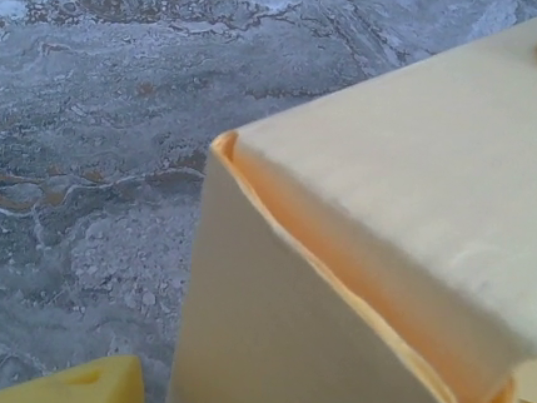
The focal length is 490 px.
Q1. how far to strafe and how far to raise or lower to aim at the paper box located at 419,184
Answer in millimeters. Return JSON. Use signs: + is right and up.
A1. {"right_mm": 20, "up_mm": 48}

